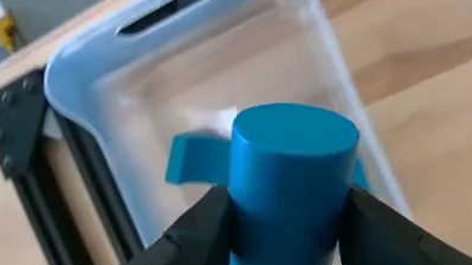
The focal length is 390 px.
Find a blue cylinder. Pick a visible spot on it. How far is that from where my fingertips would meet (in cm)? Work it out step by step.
Where the fingertips would meet: pixel (284, 206), depth ~ 11.0 cm
Blue cylinder: pixel (295, 140), depth ~ 9.2 cm
Ahead = object depth - fingertip depth = 9.2 - 11.0 = -1.8 cm
Right of the fingertips ~ 0.1 cm
Down from the fingertips ~ -1.9 cm
Distance = sqrt(ahead**2 + right**2 + down**2) = sqrt((-1.8)**2 + 0.1**2 + (-1.9)**2) = 2.6 cm
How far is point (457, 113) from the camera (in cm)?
22.5
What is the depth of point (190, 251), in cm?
6.8
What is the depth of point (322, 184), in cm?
8.9
